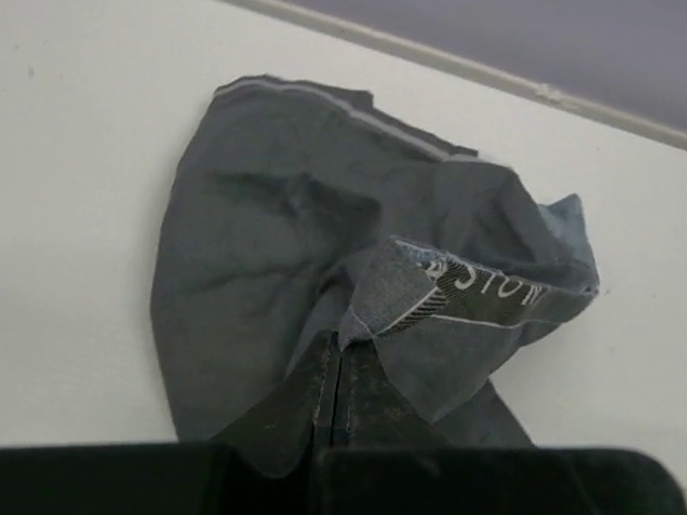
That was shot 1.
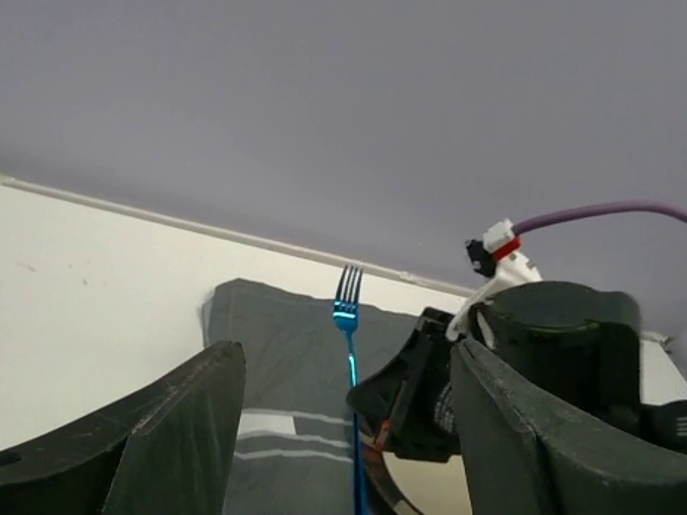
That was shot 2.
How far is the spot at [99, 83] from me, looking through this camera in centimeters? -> about 67.1 cm
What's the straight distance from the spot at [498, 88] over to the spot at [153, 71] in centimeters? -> about 41.0 cm
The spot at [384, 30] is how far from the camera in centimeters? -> about 66.7 cm
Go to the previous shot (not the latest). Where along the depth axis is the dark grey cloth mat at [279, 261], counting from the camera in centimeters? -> about 37.5 cm
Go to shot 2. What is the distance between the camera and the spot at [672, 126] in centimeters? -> about 78.1 cm
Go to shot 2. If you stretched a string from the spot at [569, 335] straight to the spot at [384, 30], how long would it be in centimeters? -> about 51.1 cm
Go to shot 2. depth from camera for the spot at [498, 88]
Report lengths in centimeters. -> about 72.2 cm
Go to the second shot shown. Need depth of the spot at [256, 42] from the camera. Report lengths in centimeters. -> about 66.1 cm
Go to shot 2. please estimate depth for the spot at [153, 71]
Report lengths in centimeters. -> about 67.0 cm
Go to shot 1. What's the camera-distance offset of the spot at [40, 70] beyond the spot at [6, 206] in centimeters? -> about 6.9 cm
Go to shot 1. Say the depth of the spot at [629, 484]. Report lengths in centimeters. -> about 3.2 cm
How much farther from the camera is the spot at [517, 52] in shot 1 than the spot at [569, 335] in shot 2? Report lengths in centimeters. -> 31.2 cm
